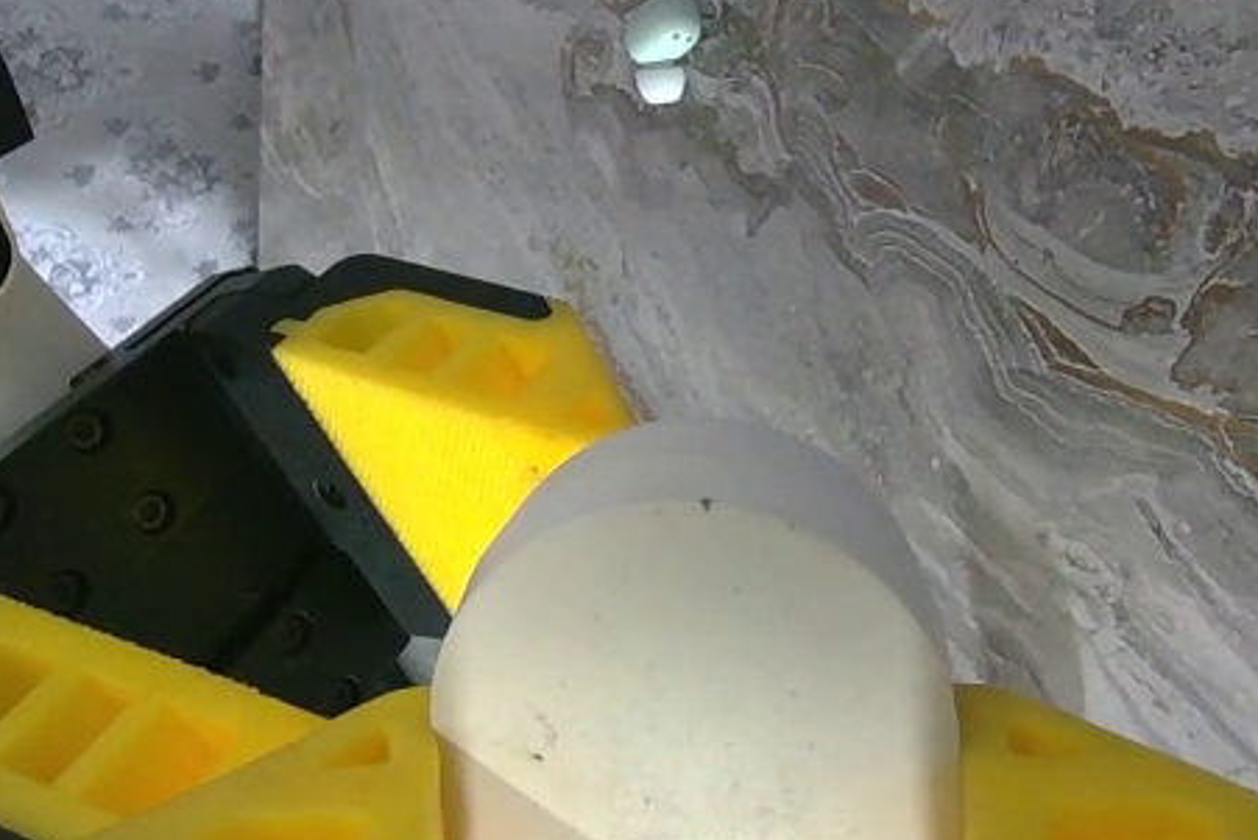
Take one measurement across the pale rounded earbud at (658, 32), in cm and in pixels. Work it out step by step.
True size ≈ 2.0 cm
Endpoints: (628, 53), (695, 8)
Size in pixels = √((695 − 628)² + (53 − 8)²) = 81 px
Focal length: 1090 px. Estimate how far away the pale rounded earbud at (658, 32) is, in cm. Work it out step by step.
Depth = focal length × true size / size in pixels = 1090 × 2.0 / 81 = 26.9 cm
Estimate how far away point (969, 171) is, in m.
0.208
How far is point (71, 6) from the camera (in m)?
0.554
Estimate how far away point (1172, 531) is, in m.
0.182
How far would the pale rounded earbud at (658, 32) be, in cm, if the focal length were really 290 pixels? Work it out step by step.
Depth = focal length × true size / size in pixels = 290 × 2.0 / 81 = 7.2 cm
